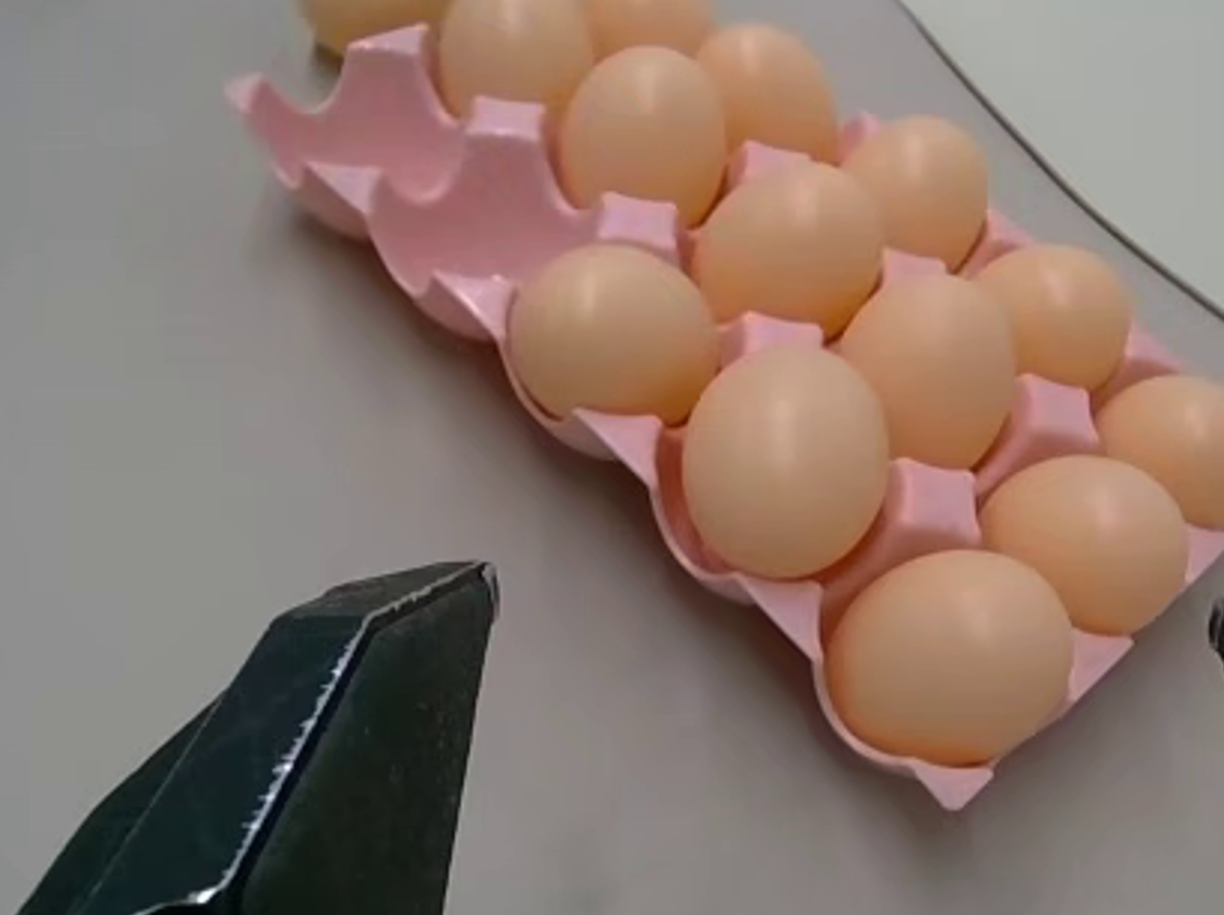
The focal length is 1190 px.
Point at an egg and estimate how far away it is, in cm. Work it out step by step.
Position in the image: (947, 662)
Edges: (827, 657), (1069, 657)
Size in the image = 1069 − 827 = 242 px
True size ≈ 4.3 cm
Depth = focal length × true size ÷ size in the image = 1190 × 4.3 ÷ 242 = 21.1 cm
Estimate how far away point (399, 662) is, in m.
0.077
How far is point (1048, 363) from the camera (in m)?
0.270
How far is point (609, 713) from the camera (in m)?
0.227
